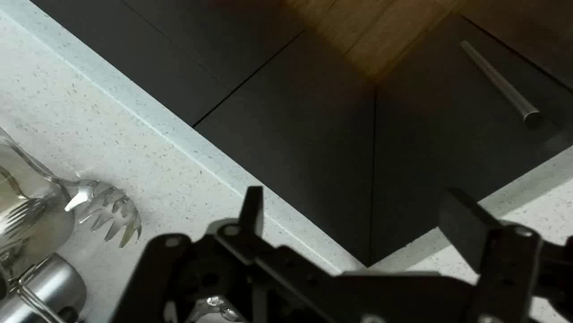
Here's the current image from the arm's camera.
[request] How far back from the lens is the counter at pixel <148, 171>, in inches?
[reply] 13.8 in
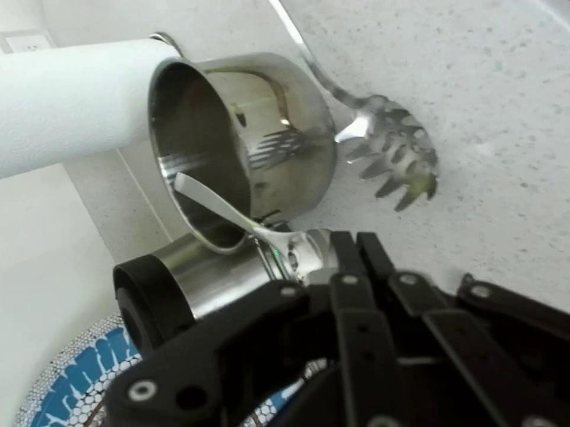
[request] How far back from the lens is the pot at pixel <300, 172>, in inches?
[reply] 14.1 in
